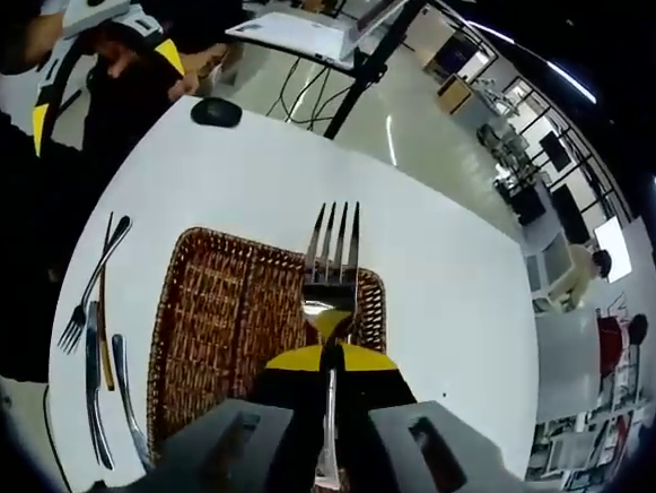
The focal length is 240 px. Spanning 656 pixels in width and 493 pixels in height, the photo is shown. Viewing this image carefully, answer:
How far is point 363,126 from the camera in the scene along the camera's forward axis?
195.2 cm

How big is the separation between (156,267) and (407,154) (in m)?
2.249

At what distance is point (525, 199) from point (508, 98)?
2216 mm

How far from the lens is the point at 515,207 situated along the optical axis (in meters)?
2.869

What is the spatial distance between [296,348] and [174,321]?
14.9cm

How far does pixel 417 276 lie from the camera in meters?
0.408

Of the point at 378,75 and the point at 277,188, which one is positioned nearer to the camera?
the point at 277,188

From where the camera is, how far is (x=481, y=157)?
3.251m

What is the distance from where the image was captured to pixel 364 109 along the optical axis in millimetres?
2127

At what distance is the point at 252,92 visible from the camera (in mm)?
1517

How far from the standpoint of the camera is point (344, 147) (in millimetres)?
480

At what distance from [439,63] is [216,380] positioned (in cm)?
596.3

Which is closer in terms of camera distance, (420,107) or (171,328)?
(171,328)

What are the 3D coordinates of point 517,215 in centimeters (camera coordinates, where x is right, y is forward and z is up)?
(295.2, 282.7, 46.1)

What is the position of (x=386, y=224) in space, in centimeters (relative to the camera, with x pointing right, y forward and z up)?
(10.8, 42.9, 4.0)

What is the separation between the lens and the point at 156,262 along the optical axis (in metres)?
0.240

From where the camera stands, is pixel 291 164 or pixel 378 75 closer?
pixel 291 164
